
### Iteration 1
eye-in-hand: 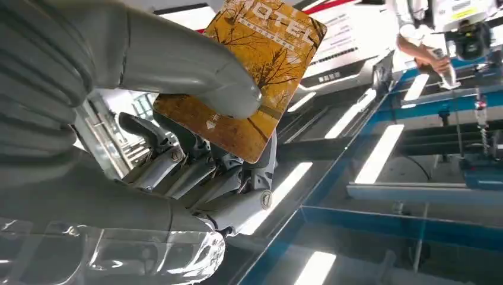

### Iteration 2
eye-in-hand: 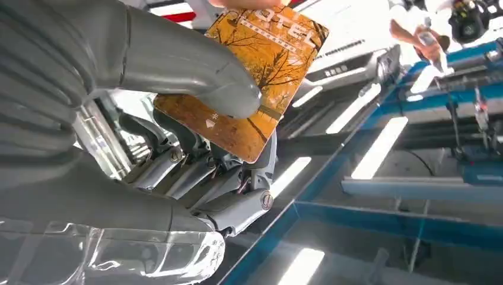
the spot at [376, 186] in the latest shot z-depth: 241 centimetres
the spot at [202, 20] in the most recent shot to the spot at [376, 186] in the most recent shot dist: 209 centimetres
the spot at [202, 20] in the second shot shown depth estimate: 126 centimetres
